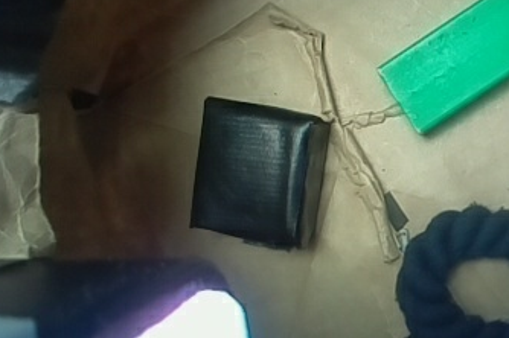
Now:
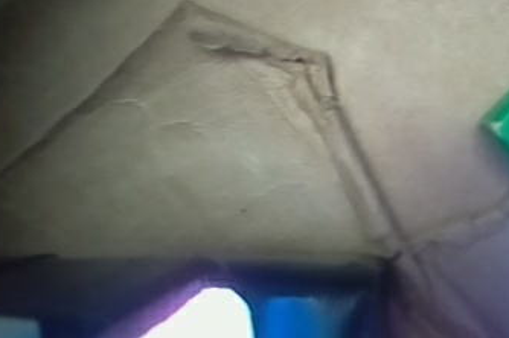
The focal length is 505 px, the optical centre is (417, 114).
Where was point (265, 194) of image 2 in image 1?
[287, 88]
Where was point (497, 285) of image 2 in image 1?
[375, 144]
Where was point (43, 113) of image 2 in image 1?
[201, 38]
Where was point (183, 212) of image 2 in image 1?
[251, 89]
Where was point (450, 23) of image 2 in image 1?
[378, 30]
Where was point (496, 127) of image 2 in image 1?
[379, 71]
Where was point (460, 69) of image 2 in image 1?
[379, 50]
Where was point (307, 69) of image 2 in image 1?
[313, 38]
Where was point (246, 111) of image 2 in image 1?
[286, 52]
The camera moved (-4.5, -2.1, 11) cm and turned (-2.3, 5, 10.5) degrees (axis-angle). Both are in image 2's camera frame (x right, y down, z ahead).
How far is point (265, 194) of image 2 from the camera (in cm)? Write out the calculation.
Match in image 1: (287, 88)
Lens distortion: small
Corrected for the turn = (287, 88) rotated by (2.3, -5, -10.5) degrees = (234, 96)
Parallax in y = 96 - 194 = -98 px
Pixels from centre = 96 - 114 = -18 px
Depth = (focal length * move down - pixels from centre * move ahead) / parallax = (505 * (-2.1) - (-18) * 11) / (-98) = (-1060.5 - (-198)) / (-98) = -862.5 / (-98) = 8.8 cm
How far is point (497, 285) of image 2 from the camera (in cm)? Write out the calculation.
Match in image 1: (375, 144)
Lens distortion: small
Corrected for the turn = (375, 144) rotated by (2.3, -5, -10.5) degrees = (335, 135)
Parallax in x = 335 - 497 = -162 px
Pixels from centre = 335 - 417 = -82 px
Depth = (focal length * move right - pixels from centre * move ahead) / parallax = (505 * (-4.5) - (-82) * 11) / (-162) = (-2272.5 - (-902)) / (-162) = -1370.5 / (-162) = 8.5 cm
